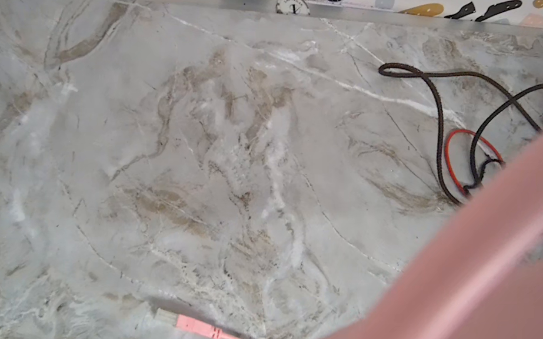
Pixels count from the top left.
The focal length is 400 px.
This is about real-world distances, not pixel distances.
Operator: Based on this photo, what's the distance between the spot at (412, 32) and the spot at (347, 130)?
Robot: approximately 17.0 cm
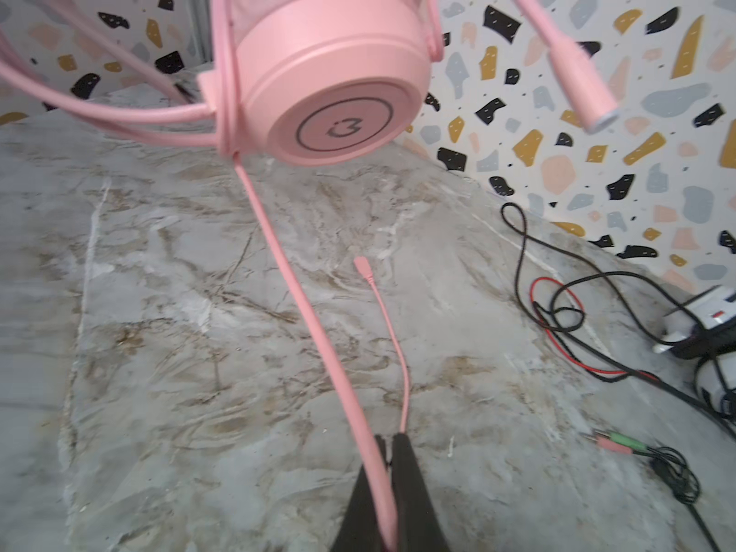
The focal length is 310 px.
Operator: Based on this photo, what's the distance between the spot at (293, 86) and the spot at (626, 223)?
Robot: approximately 58.2 cm
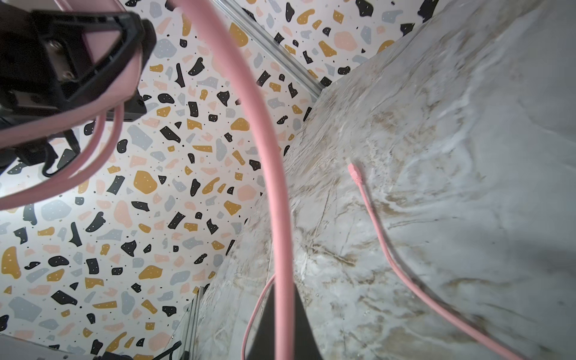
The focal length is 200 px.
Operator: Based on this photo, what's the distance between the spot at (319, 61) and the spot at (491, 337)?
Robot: approximately 64.4 cm
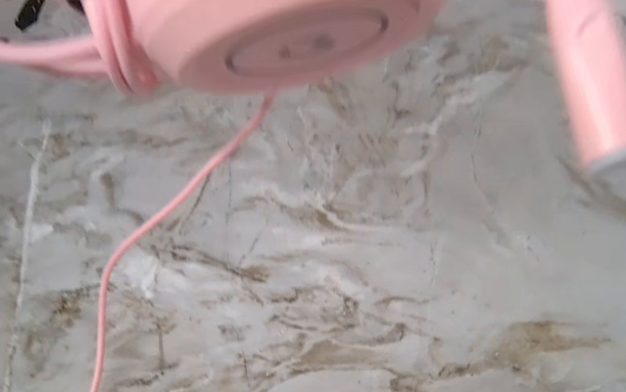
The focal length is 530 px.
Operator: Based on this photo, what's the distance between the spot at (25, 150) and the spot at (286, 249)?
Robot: approximately 26.7 cm
